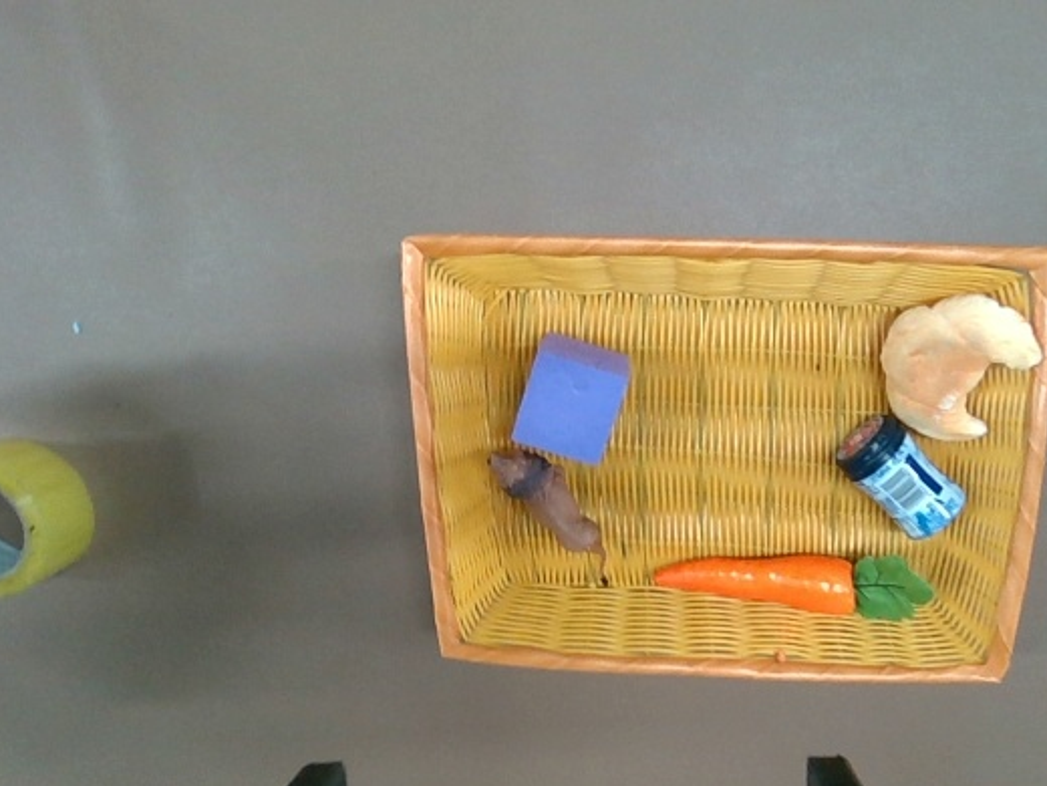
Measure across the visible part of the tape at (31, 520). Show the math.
Physical size ≈ 10.4 cm
Opposite edges: (40, 444), (40, 583)
Size in the image = 583 - 444 = 139 px
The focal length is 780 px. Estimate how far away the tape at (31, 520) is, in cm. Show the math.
Distance from the camera = focal length * physical size / size in the image = 780 * 10.4 / 139 = 58.4 cm
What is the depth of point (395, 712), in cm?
63.1
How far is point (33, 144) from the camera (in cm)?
52.9
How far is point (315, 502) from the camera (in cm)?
58.7
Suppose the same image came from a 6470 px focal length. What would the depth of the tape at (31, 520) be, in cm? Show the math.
Distance from the camera = focal length * physical size / size in the image = 6470 * 10.4 / 139 = 484.1 cm
